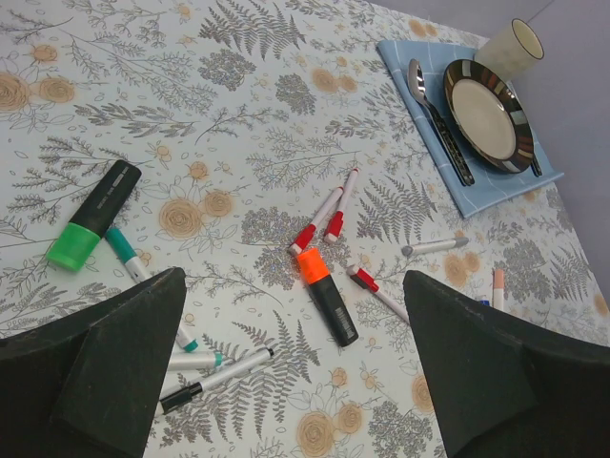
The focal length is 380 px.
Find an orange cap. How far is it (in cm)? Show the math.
Location: (315, 269)
Opposite edges: (304, 252), (319, 280)
Apparent span = √((319 - 304)² + (280 - 252)²) = 32 px
Physical span ≈ 3.2 cm
Depth = focal length · physical span / apparent span = 380 · 3.2 / 32 = 38.0 cm
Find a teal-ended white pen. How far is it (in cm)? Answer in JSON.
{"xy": [115, 238], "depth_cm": 31.2}
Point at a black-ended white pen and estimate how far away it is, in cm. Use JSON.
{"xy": [181, 396], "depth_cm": 29.3}
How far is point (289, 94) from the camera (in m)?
0.468
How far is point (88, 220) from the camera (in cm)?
29.8
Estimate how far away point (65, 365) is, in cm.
7.4
